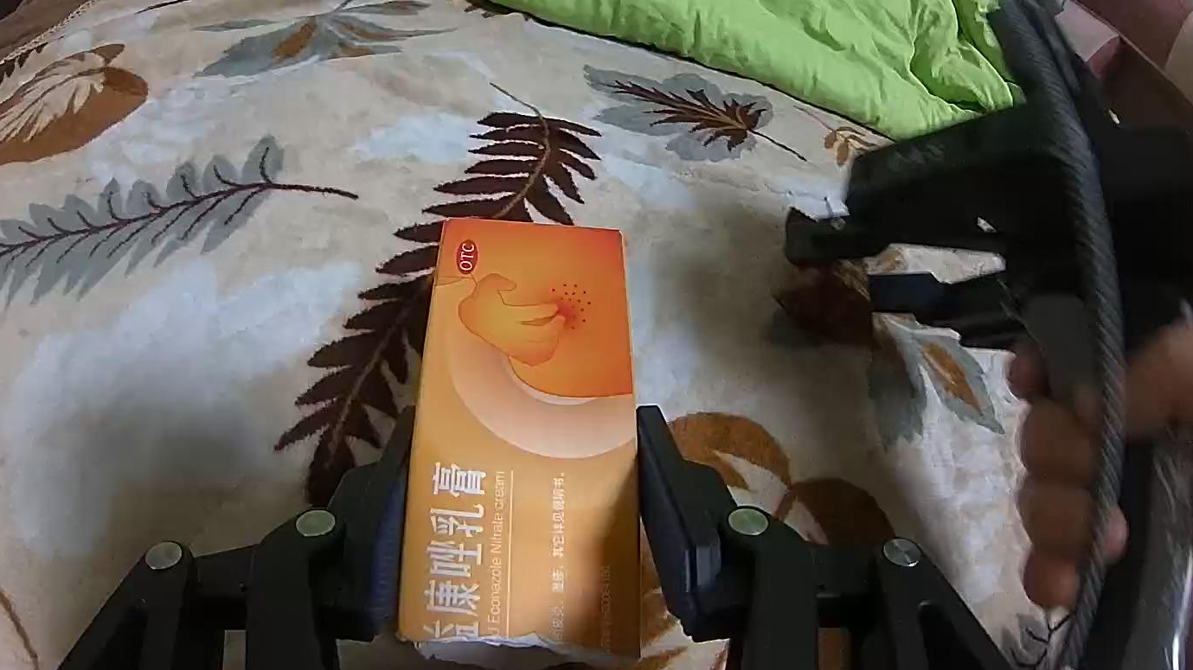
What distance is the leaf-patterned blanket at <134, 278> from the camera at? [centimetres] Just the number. 14.6
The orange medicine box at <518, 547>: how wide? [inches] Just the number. 1.7
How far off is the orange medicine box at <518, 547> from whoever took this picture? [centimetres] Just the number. 8.6
